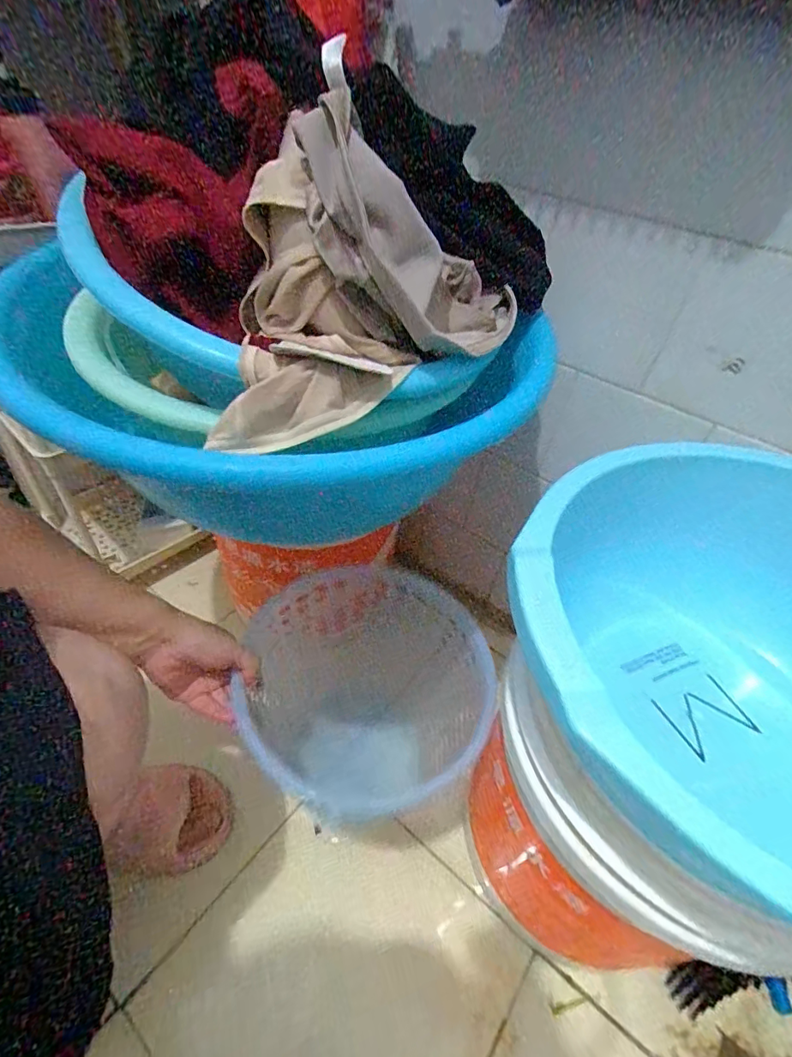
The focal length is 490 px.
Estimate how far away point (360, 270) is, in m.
0.257
